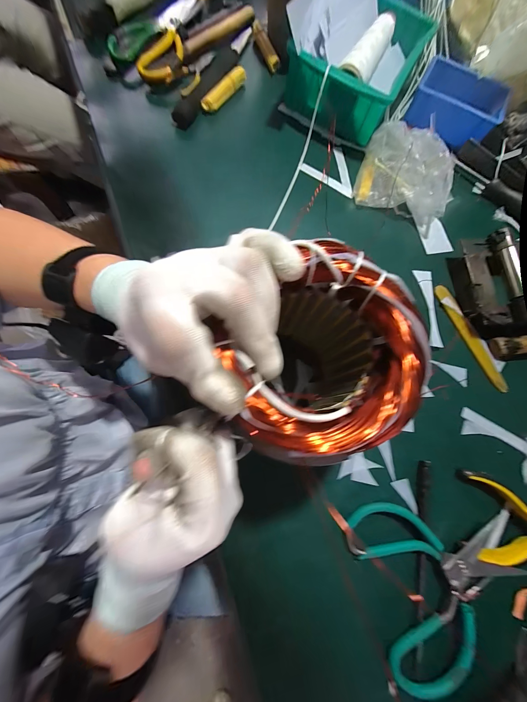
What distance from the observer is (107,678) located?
0.15 metres

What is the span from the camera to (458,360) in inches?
13.50

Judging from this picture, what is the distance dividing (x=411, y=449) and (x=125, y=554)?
1.012ft

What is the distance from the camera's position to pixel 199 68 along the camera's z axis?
42.9cm

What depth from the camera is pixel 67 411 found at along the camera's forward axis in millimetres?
256

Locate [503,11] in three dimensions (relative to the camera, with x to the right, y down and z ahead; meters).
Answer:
(0.367, -0.522, 0.383)

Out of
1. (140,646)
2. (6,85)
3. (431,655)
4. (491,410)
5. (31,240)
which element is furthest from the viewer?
(6,85)

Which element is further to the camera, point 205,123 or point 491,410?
point 205,123

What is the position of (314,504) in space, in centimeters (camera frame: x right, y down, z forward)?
(5.6, 16.8, 27.3)

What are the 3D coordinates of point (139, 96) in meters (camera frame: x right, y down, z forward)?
(-0.205, -0.421, 0.412)

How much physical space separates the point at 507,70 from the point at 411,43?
0.534 ft

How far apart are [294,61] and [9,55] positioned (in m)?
0.77

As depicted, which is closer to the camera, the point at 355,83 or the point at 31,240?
the point at 31,240

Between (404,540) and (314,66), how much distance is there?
0.62 meters

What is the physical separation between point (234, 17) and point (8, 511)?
765 mm

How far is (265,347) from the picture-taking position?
0.438 ft

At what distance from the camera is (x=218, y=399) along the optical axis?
0.397ft

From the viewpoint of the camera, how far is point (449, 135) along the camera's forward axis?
1.421 feet

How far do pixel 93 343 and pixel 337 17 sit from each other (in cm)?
59.7

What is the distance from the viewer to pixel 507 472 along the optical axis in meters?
0.31

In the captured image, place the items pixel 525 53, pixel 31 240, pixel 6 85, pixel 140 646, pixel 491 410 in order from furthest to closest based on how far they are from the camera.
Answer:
pixel 6 85 → pixel 525 53 → pixel 491 410 → pixel 31 240 → pixel 140 646

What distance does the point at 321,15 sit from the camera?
36.6 cm

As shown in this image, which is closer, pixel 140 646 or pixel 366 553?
pixel 140 646
